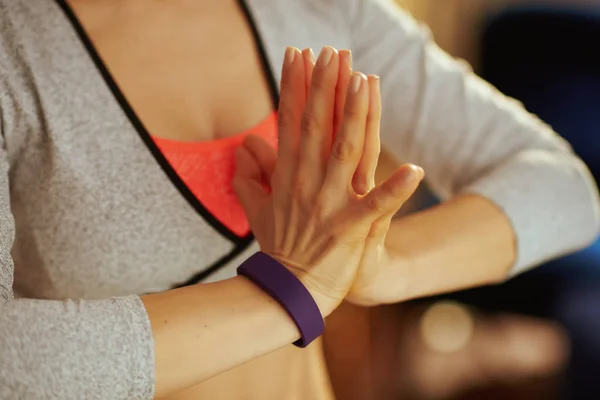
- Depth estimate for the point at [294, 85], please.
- around 609 mm
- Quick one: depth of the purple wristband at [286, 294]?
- around 578 mm
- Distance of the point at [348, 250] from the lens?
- around 588 mm
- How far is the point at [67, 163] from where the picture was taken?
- around 623 mm
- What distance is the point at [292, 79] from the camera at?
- around 609 mm
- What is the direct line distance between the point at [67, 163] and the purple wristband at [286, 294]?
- around 166 mm
